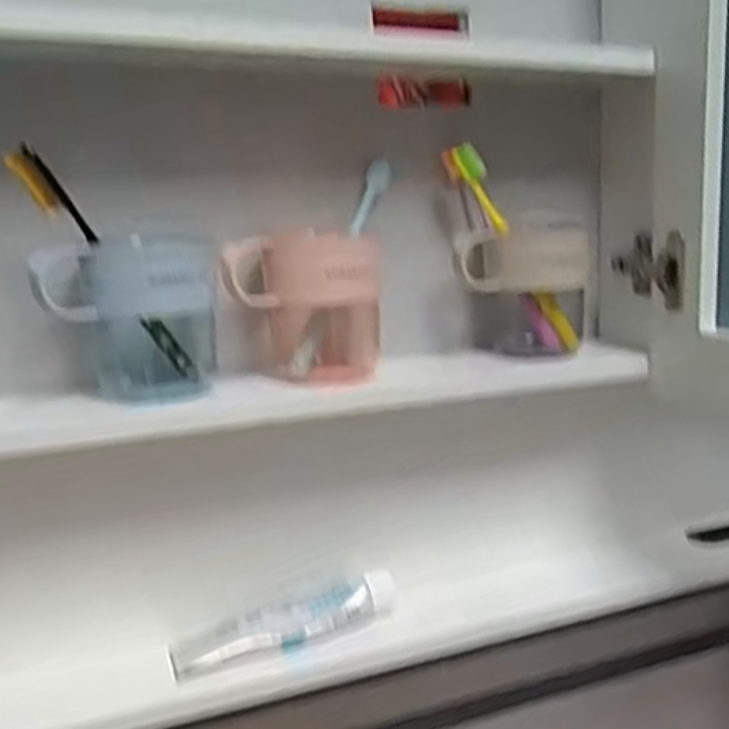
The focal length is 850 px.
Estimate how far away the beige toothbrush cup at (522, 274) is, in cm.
71.2
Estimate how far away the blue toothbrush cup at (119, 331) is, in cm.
56.3
